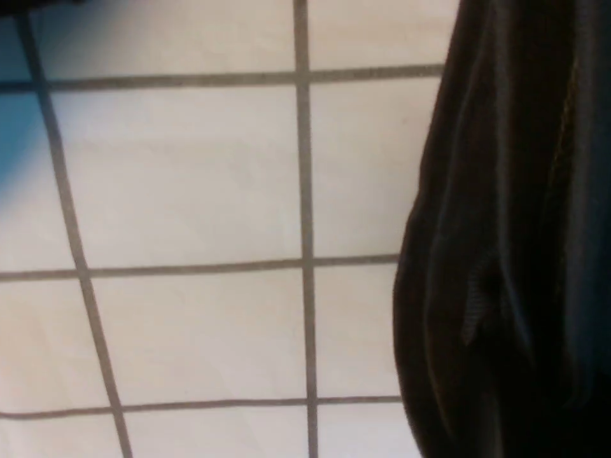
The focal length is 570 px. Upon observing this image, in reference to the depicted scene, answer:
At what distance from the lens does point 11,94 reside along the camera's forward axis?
10.6cm

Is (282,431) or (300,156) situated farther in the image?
(282,431)

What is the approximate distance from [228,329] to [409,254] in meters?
0.044

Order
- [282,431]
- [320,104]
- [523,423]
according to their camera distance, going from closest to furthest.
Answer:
[523,423], [320,104], [282,431]

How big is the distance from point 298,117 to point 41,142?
0.163 feet

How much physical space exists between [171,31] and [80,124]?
2.5 centimetres

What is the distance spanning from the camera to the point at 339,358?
5.31 inches

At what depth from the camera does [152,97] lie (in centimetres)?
10.7

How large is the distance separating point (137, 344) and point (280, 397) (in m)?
0.037

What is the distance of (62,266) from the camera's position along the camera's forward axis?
0.404 feet

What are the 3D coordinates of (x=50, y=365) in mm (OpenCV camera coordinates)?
(-60, 32, 135)

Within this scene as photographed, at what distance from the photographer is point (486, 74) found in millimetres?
106

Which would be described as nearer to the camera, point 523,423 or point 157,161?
point 523,423

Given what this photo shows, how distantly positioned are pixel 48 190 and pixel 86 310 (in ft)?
0.096

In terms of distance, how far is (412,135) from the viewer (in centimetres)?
11.0

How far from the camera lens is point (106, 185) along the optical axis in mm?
115

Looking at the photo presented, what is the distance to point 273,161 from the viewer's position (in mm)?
112

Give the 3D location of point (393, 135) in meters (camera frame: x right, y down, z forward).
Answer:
(0.017, -0.018, 0.110)

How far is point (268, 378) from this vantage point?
137 mm

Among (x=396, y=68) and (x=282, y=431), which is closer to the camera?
(x=396, y=68)

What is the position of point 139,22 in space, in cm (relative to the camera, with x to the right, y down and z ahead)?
(-2.9, -3.6, 10.1)

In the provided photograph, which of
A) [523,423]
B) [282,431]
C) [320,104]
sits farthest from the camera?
[282,431]

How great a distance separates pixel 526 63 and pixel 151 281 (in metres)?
0.086
